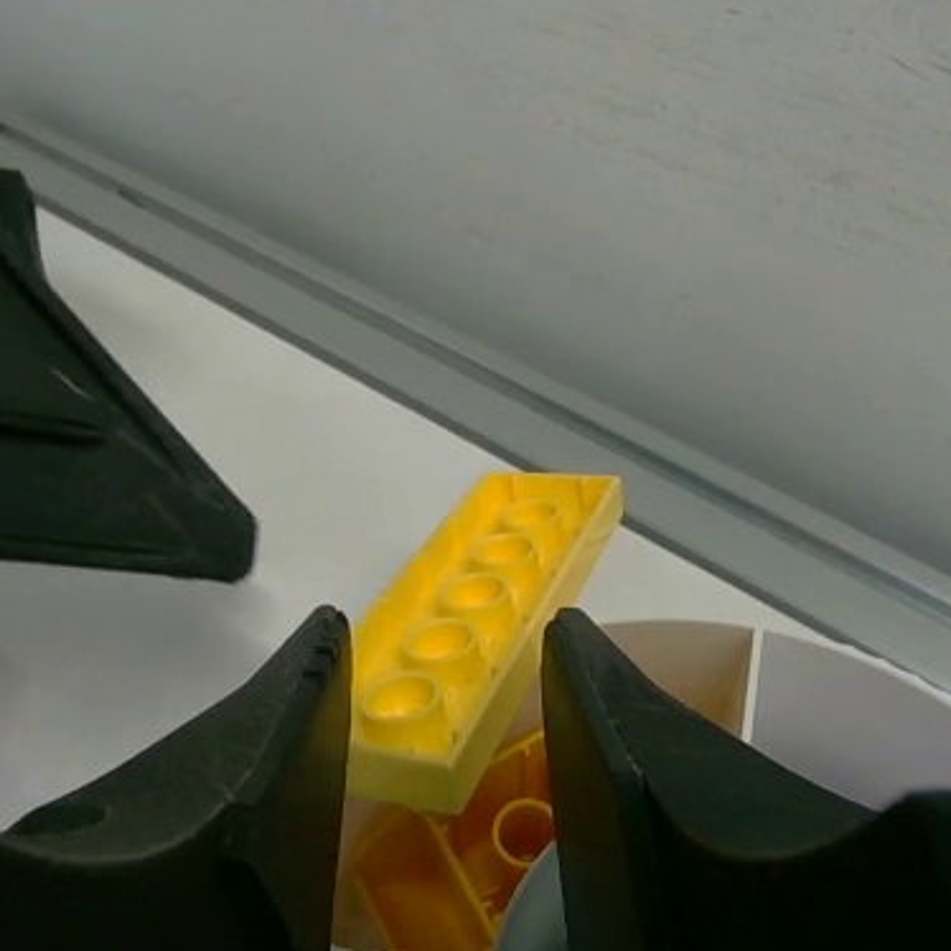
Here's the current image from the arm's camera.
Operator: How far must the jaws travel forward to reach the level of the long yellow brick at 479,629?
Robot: 1.0 centimeters
